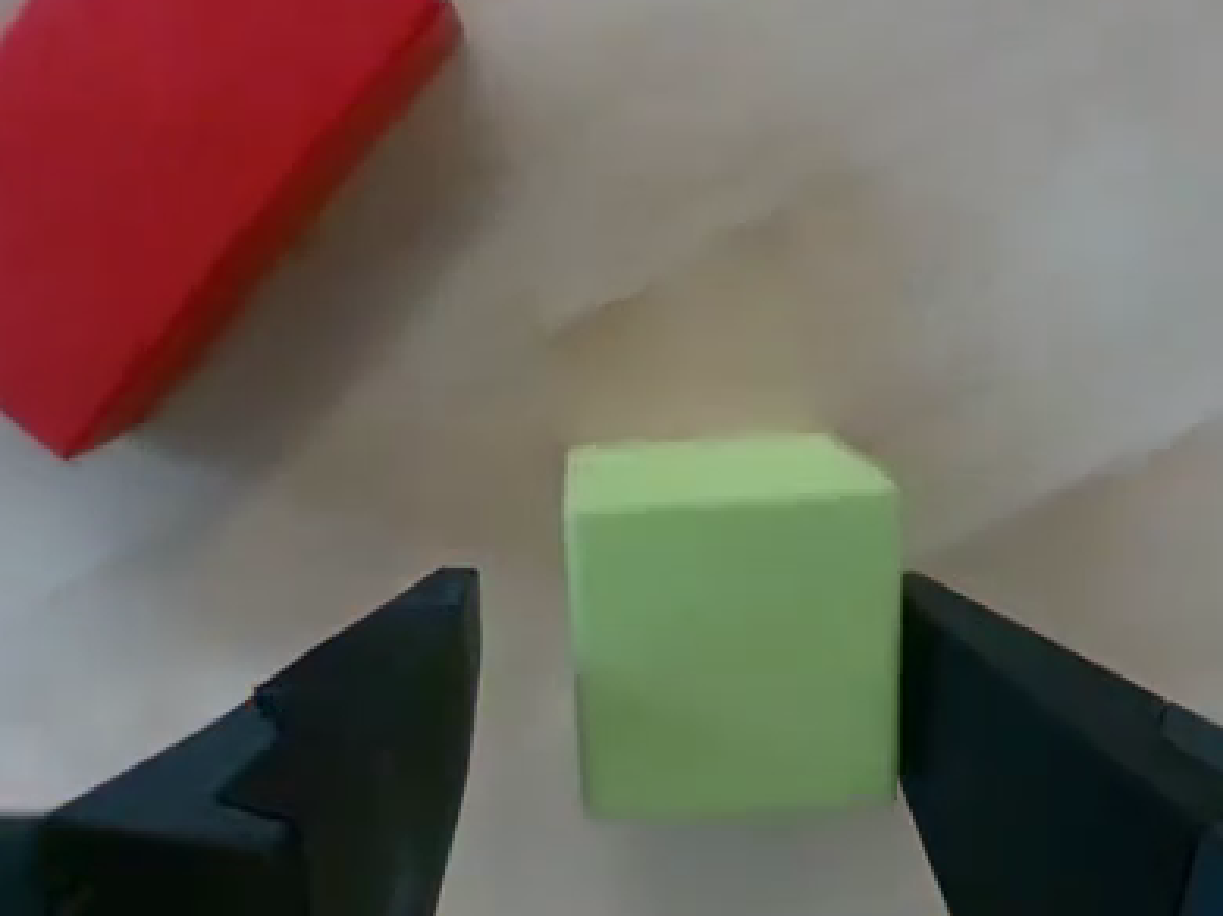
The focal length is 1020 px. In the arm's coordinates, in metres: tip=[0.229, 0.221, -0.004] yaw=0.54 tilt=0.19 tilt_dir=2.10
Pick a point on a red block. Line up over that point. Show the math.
Red block: at (145, 155)
Going straight down, the gripper lands at: (696, 622)
Error right in the image ≈ -0.050 m
Error up in the image ≈ 0.047 m
Image right, in the arm's axes = (cos(yaw), sin(yaw)) = (cos(0.54), sin(0.54)) = (0.858, 0.514)
Image up, in the arm's axes = (-sin(yaw), cos(yaw)) = (-0.514, 0.858)
Move = error right · image right + error up · image up = -0.050 · (0.858, 0.514) + 0.047 · (-0.514, 0.858) = (-0.067, 0.015) m
New position = tip + move = (0.229, 0.221) + (-0.067, 0.015) = (0.162, 0.236) m
Distance to move = √((-0.067)² + 0.015²) = 0.069 m
Already lined up (within 0.02 m)? 0.069 ≥ 0.02, so no
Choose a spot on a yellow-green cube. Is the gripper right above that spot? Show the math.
Yellow-green cube: at (729, 619)
Going straight down, the gripper lands at: (696, 622)
Error right in the image ≈ 0.001 m
Error up in the image ≈ 0.007 m
Image right, in the arm's axes = (cos(yaw), sin(yaw)) = (cos(0.54), sin(0.54)) = (0.858, 0.514)
Image up, in the arm's axes = (-sin(yaw), cos(yaw)) = (-0.514, 0.858)
Move = error right · image right + error up · image up = 0.001 · (0.858, 0.514) + 0.007 · (-0.514, 0.858) = (-0.003, 0.007) m
New position = tip + move = (0.229, 0.221) + (-0.003, 0.007) = (0.226, 0.228) m
Distance to move = √((-0.003)² + 0.007²) = 0.008 m
Lined up (within 0.02 m)? 0.008 < 0.02, so yes
